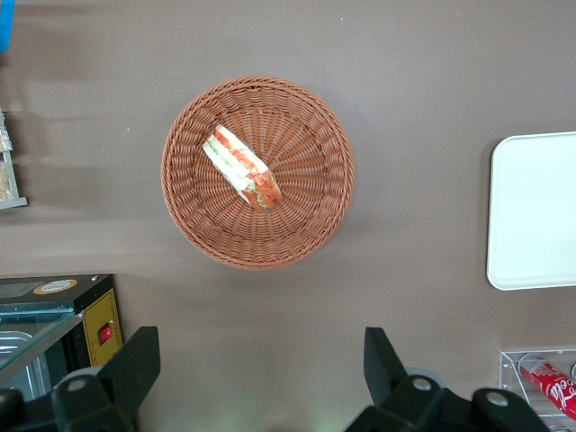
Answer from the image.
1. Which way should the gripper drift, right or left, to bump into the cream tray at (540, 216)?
Right
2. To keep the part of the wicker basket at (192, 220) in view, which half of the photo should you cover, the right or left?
Right
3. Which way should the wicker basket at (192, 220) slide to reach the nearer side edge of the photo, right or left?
Left
